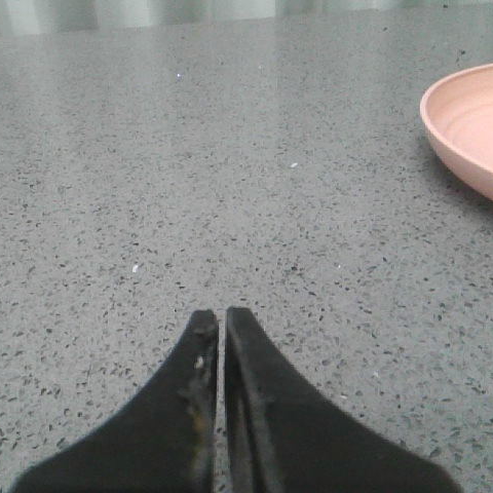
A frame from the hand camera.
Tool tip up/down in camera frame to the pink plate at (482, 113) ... up
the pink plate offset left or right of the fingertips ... 168 mm right
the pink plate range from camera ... 318 mm
